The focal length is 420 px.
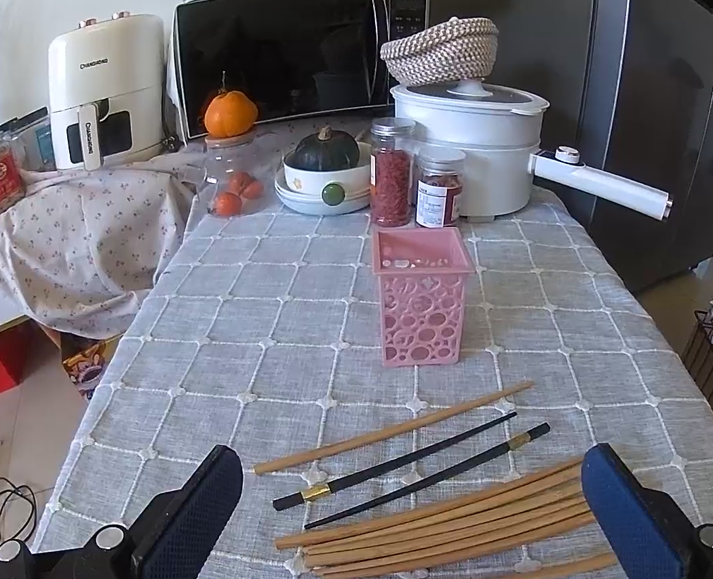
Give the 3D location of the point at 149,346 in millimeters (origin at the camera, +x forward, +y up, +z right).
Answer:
(408, -55, -224)

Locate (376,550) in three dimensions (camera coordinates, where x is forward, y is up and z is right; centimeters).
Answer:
(22.3, -16.1, 0.8)

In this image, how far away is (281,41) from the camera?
24.51 inches

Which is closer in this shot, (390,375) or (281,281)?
(390,375)

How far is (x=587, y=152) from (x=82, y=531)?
0.852 metres

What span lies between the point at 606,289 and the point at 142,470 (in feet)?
1.709

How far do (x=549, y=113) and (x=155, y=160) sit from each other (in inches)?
28.89

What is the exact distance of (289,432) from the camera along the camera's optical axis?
0.313 m

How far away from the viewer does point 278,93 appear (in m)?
0.676

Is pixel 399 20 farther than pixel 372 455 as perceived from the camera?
Yes

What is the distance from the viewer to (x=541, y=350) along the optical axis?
369 mm

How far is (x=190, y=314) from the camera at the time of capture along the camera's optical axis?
0.446 metres

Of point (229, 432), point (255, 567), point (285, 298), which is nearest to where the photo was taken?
point (255, 567)

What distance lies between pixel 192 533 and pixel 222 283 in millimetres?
437

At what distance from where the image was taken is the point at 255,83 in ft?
2.131

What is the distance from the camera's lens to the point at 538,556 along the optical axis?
0.205 metres

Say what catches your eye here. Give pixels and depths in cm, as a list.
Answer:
- microwave [291,55]: 64.2 cm
- white pot [474,146]: 51.5 cm
- grey checked tablecloth [277,325]: 42.6 cm
- squash [325,151]: 59.9 cm
- upright pink perforated holder [421,304]: 33.1 cm

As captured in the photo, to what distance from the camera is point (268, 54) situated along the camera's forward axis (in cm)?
62.8
